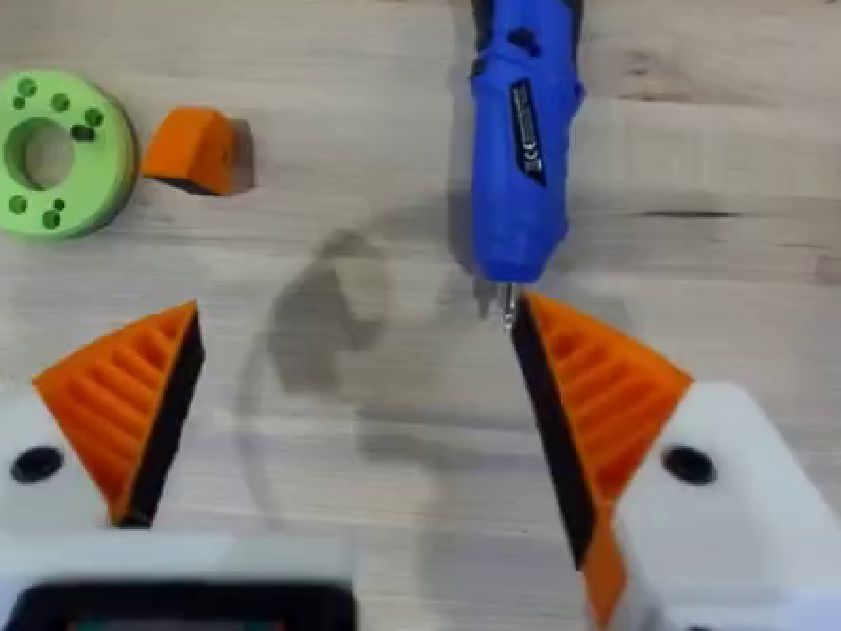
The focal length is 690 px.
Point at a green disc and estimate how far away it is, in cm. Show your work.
Location: (34, 101)
Opposite edges: (46, 72), (46, 237)
Size in the image = 237 − 72 = 165 px
Actual size ≈ 8.5 cm
Distance from the camera = focal length × actual size ÷ size in the image = 690 × 8.5 ÷ 165 = 35.5 cm
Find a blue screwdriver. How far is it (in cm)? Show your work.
Location: (526, 84)
Opposite edges: (475, 139), (567, 139)
Size in the image = 567 − 475 = 92 px
Actual size ≈ 4.4 cm
Distance from the camera = focal length × actual size ÷ size in the image = 690 × 4.4 ÷ 92 = 33.0 cm
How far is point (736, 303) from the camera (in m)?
0.365
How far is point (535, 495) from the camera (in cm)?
37.3
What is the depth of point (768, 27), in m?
0.361
